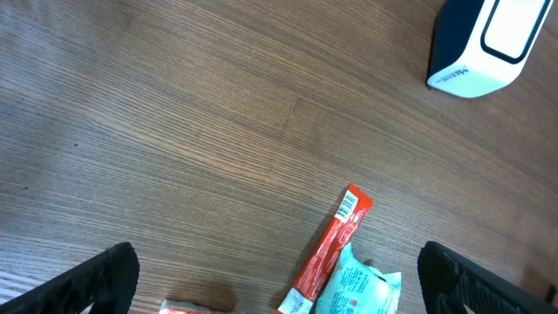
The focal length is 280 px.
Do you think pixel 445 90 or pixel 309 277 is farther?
pixel 445 90

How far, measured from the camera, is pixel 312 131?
11.65 inches

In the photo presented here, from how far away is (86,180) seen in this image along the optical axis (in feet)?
0.744

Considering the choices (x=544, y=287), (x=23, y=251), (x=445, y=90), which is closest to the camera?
(x=23, y=251)

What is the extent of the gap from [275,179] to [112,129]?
150 millimetres

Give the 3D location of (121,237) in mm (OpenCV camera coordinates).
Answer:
(-131, 66, 234)

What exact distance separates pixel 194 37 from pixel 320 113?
0.143 m

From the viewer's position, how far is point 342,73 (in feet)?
1.019

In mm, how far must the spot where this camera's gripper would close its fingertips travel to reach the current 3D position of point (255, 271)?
193

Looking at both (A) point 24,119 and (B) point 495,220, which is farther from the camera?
(B) point 495,220

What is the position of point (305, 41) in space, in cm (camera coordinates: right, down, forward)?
(2.7, -12.2, 29.6)

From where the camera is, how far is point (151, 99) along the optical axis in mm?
245

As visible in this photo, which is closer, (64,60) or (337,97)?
(64,60)

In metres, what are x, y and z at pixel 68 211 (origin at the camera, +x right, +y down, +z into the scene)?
(-0.167, 0.043, 0.222)

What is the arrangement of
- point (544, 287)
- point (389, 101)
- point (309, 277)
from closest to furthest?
point (309, 277) → point (389, 101) → point (544, 287)

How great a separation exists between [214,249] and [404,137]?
0.247 metres

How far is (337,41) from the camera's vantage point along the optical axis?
1.017ft

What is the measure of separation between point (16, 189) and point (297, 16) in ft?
0.950

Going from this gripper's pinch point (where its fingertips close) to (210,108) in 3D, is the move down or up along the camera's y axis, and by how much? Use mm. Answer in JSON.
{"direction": "up", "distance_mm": 79}

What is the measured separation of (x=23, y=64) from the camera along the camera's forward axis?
215mm

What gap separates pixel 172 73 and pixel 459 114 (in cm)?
35.4

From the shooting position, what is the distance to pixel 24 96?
0.215 meters

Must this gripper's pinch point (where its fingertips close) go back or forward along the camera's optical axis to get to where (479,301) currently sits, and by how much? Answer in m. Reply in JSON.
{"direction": "back", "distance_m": 0.028}

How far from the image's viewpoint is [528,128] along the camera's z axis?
1.366ft

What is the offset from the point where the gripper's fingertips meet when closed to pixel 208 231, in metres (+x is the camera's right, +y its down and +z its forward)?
(-0.063, 0.034, 0.162)

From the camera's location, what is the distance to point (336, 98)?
307 millimetres

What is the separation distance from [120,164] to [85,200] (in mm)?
38
